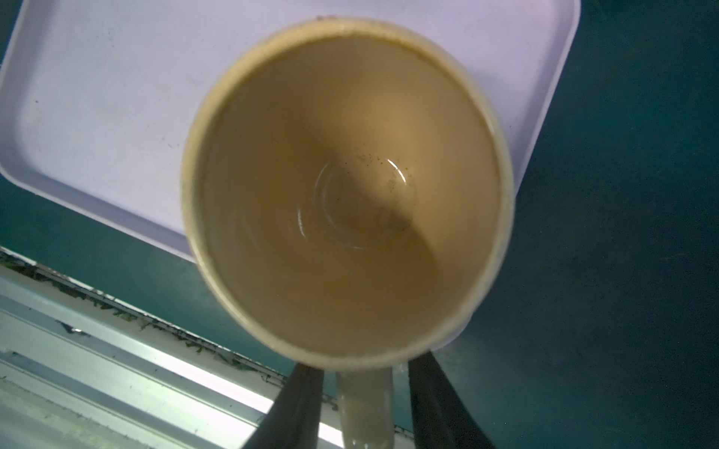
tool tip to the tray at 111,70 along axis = 12 centimeters.
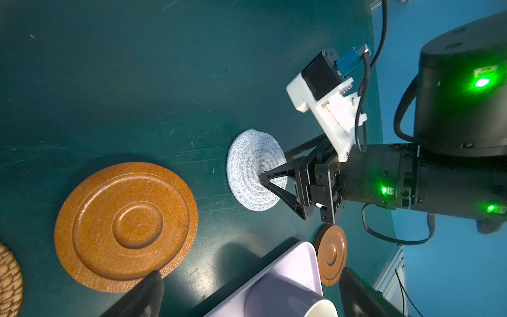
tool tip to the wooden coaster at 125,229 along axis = 6 centimeters.
